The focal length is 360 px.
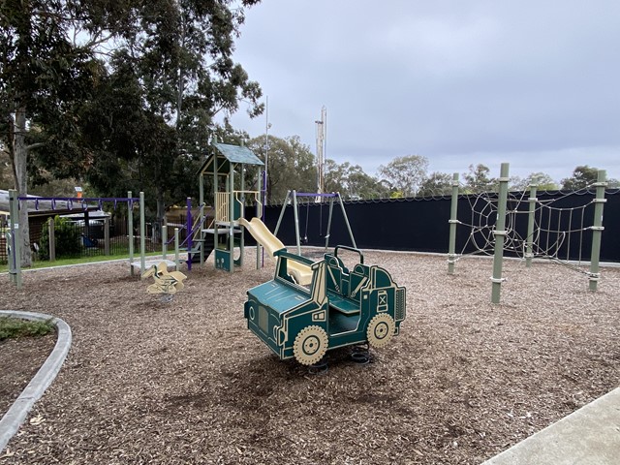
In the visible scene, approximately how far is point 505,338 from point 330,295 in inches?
78.2

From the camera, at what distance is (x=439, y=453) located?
2115 mm

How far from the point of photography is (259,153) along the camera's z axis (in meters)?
32.8

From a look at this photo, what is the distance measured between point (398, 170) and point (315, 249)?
108 ft

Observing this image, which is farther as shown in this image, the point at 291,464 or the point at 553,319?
the point at 553,319

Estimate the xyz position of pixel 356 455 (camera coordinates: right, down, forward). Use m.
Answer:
(0.27, 1.29, 2.12)

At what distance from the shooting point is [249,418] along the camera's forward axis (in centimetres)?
250

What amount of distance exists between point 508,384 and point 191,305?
4.27 m

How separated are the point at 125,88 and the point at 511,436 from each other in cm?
1372

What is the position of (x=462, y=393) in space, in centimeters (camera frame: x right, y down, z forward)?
(116, 123, 278)

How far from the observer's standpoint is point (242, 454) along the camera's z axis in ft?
7.00

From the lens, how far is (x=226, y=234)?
9.13 meters

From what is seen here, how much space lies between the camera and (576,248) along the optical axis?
9266 mm

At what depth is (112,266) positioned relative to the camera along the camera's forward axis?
9344 millimetres

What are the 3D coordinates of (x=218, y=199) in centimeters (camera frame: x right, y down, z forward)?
(-226, -83, 902)

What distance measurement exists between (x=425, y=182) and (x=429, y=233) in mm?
29302

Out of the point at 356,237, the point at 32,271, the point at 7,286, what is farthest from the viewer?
the point at 356,237

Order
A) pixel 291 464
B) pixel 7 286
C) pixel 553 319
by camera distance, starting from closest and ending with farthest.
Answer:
pixel 291 464 → pixel 553 319 → pixel 7 286

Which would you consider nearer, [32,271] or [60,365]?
[60,365]

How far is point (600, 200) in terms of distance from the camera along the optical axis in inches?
248

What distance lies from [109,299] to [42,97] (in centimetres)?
381

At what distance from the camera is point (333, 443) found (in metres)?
2.23

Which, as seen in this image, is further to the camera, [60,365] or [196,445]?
[60,365]
